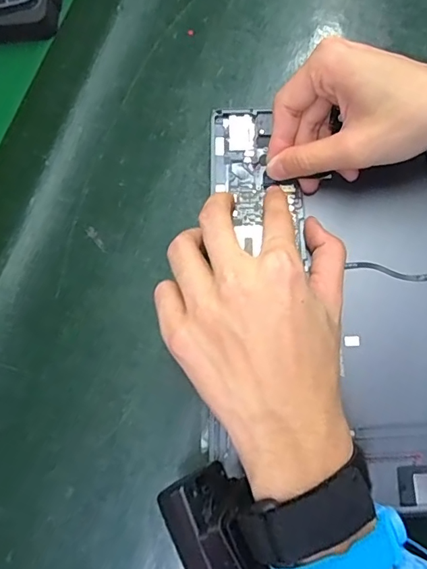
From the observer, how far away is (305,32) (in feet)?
1.22

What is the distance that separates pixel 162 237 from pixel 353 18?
9.84 inches

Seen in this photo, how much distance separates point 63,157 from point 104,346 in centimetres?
14.6

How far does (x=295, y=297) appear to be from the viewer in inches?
9.64

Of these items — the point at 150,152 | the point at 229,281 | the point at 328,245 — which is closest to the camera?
the point at 229,281

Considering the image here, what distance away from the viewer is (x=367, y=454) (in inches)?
11.47

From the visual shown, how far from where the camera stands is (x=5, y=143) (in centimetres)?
37.7

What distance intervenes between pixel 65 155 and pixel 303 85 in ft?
0.64

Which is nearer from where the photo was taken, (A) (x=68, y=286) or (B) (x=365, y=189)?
(B) (x=365, y=189)

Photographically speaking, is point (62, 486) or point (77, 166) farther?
point (77, 166)

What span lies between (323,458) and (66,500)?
0.554 ft

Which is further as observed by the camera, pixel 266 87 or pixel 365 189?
pixel 266 87

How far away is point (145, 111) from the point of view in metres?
0.37

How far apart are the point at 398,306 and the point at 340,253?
0.170ft

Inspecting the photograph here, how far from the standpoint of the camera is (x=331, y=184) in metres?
0.32

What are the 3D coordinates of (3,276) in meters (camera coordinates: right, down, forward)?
(-0.143, -0.013, 0.356)

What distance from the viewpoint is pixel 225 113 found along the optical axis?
13.16 inches

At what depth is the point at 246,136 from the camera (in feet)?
1.09

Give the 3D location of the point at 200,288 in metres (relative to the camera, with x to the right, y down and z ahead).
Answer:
(-0.005, -0.002, 0.258)

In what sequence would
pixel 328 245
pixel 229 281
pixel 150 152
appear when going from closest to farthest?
pixel 229 281 → pixel 328 245 → pixel 150 152

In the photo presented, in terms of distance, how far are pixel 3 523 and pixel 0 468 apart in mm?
30

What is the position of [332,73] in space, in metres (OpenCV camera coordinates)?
(0.071, -0.127, 0.257)

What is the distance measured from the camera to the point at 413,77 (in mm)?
249
